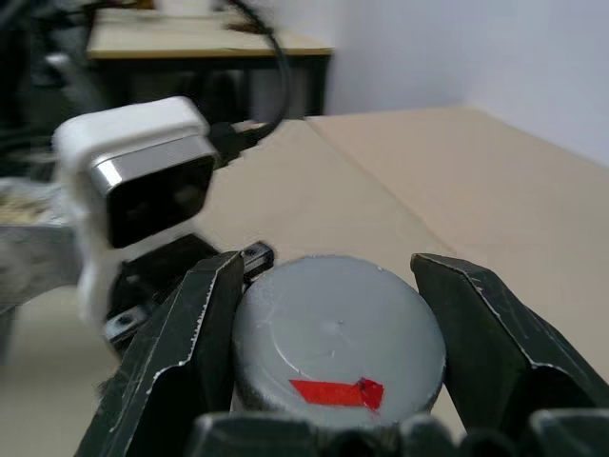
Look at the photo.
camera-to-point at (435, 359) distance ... 7.6 cm
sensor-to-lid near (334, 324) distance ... 8.0 cm
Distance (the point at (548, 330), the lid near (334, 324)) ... 3.9 cm
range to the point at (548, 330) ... 6.3 cm
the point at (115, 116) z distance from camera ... 11.8 cm
